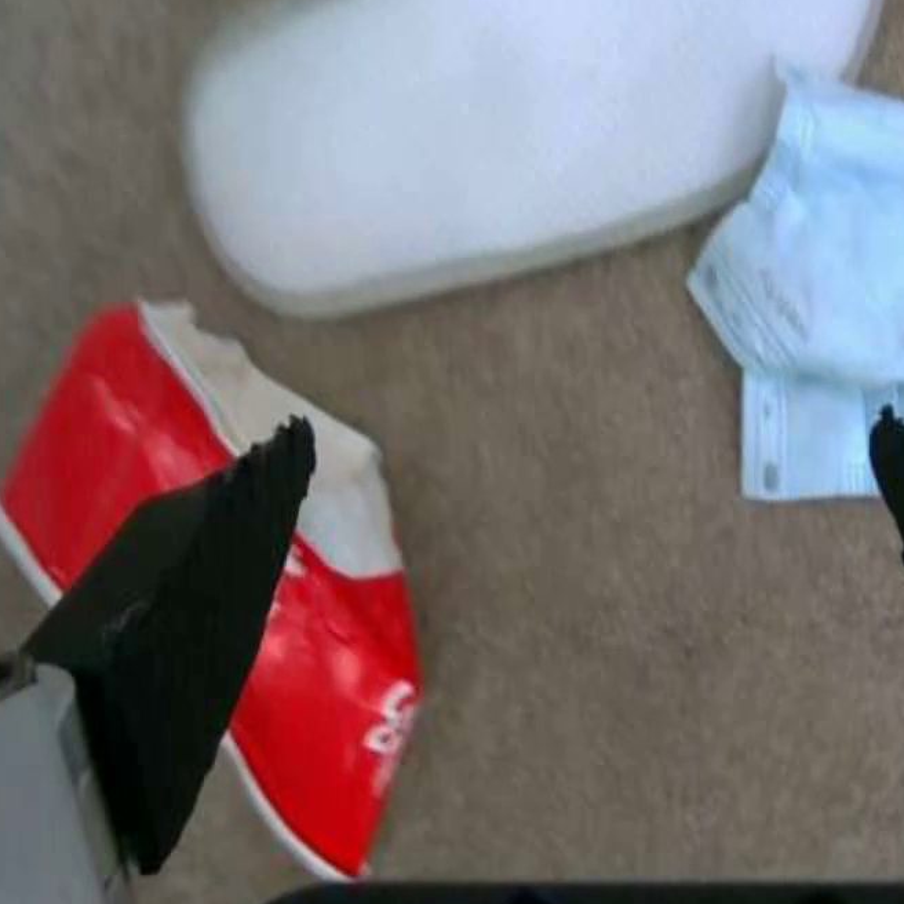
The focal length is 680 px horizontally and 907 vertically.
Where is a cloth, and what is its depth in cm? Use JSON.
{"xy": [866, 266], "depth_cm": 23.5}
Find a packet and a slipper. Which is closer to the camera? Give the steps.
Packet: pixel (321, 680), depth ≈ 21.6 cm
Slipper: pixel (521, 115), depth ≈ 24.9 cm
Compare the depths: 21.6 < 24.9
Closer: packet
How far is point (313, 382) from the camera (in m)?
0.261
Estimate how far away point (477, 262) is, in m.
0.257
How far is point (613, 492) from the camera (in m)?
0.251
